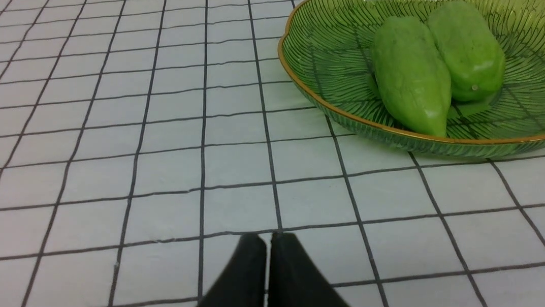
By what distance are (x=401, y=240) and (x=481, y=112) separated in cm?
13.8

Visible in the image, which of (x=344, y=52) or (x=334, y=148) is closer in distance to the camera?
(x=334, y=148)

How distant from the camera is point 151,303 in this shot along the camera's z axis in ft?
0.79

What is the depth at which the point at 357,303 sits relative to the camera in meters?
0.24

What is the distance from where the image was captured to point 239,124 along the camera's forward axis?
0.35 m

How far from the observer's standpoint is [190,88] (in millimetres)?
389

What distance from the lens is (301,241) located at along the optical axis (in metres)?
0.27

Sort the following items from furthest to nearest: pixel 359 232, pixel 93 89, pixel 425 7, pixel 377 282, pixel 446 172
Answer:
pixel 425 7, pixel 93 89, pixel 446 172, pixel 359 232, pixel 377 282

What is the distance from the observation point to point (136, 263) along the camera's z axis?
260 millimetres

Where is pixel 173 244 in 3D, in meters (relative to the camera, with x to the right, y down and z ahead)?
(-0.058, 0.053, 0.269)

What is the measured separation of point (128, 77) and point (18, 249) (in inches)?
7.30

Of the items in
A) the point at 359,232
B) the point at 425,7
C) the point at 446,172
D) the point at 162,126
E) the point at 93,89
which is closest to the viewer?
the point at 359,232

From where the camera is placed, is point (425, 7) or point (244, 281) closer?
point (244, 281)

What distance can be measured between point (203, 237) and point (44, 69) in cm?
26.1

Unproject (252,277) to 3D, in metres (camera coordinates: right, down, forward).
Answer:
(-0.004, 0.025, 0.091)

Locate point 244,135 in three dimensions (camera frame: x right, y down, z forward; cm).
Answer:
(-2.1, -1.3, 33.9)

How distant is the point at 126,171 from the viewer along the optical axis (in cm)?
31.6

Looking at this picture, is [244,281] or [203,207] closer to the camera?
[244,281]

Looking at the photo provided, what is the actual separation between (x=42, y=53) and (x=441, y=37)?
1.193 feet

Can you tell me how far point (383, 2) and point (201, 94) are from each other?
195 mm

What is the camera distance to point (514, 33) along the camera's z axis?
413mm

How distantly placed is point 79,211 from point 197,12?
283mm

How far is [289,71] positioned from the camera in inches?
12.98
